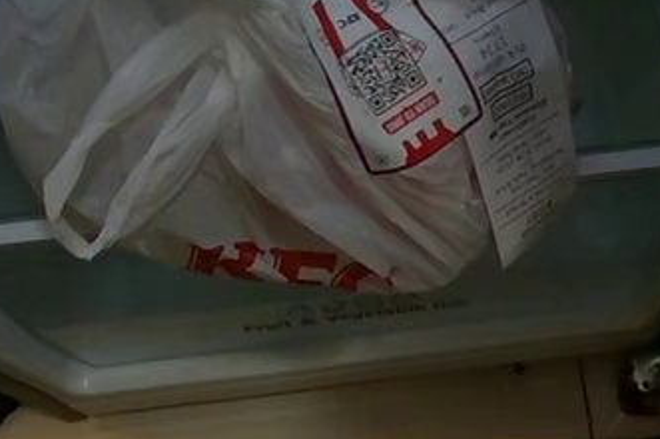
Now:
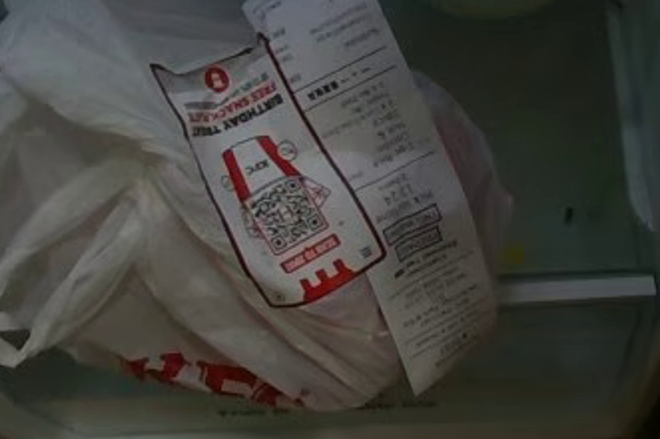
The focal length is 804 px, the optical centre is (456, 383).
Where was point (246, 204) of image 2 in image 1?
[342, 61]
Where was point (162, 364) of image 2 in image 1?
[237, 252]
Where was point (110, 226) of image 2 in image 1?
[195, 92]
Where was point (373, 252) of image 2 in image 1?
[471, 111]
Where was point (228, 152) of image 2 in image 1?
[318, 4]
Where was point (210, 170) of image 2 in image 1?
[305, 22]
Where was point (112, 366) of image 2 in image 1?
[177, 260]
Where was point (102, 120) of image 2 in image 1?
out of view
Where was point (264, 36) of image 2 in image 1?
out of view
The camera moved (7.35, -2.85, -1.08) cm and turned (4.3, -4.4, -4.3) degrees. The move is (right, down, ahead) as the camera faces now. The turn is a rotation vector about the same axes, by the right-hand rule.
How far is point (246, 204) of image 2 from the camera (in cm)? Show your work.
In image 1: (342, 61)
Lens distortion: small
With the camera's turn undone = (342, 61) rotated by (-4.3, 4.4, 4.3) degrees = (428, 126)
Disparity in x = 428 - 246 = 182 px
Pixels from centre = 428 - 456 = -28 px
Depth = (focal length * move right - pixels from centre * move ahead) / disparity = (804 * 7.35 - (-28) * (-1.08)) / 182 = (5909.4 - 30.24) / 182 = 5879.16 / 182 = 32.3 cm
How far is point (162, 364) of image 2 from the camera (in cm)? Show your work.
In image 1: (237, 252)
Lens distortion: small
With the camera's turn undone = (237, 252) rotated by (-4.3, 4.4, 4.3) degrees = (312, 302)
Disparity in x = 312 - 162 = 150 px
Pixels from centre = 312 - 456 = -144 px
Depth = (focal length * move right - pixels from centre * move ahead) / disparity = (804 * 7.35 - (-144) * (-1.08)) / 150 = (5909.4 - 155.52) / 150 = 5753.88 / 150 = 38.4 cm
